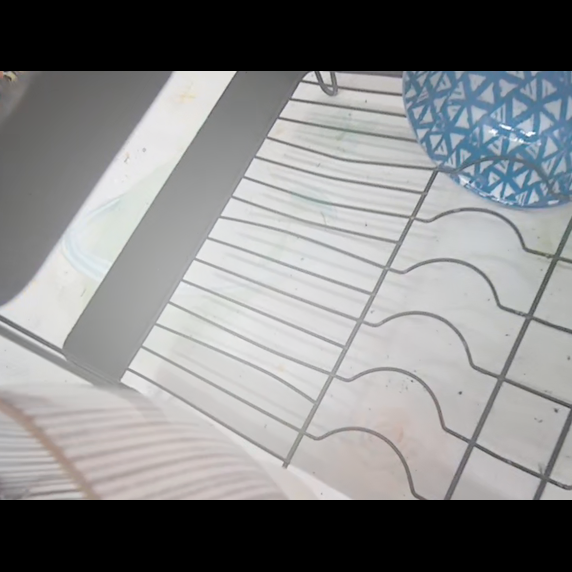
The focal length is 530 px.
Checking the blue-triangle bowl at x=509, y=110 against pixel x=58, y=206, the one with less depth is pixel x=58, y=206.
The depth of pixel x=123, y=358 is 376 mm.
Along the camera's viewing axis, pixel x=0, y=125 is 94 mm out.
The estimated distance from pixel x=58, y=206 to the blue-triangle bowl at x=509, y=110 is 298 mm.
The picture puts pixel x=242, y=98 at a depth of 409 mm.
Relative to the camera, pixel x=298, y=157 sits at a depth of 424 mm.
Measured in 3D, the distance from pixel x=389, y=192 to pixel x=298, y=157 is 87 mm.
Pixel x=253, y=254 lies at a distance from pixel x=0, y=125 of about 306 mm.
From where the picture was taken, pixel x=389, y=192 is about 368 mm away.
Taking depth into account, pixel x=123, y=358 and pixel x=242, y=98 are 192 mm apart.
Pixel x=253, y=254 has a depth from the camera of 399 mm.
